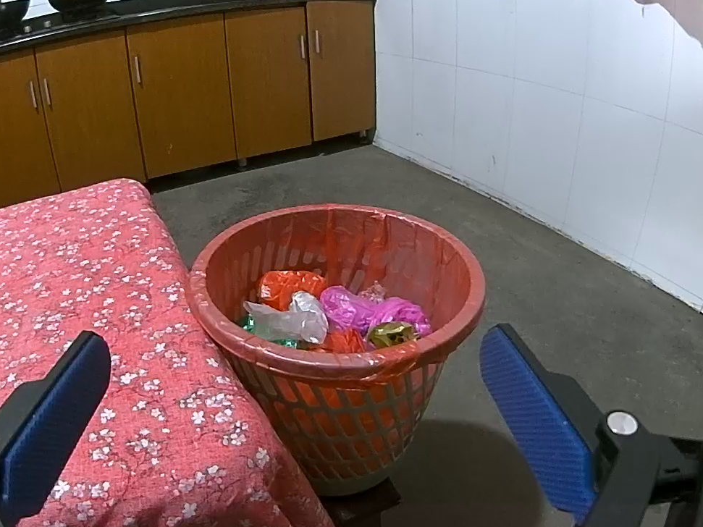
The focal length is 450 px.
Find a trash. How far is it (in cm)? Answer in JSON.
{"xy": [275, 289], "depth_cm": 47.9}
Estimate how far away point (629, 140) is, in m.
1.02
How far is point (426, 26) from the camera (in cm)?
169.1
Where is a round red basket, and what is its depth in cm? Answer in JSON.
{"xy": [347, 414], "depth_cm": 33.5}
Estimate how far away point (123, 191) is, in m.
0.61
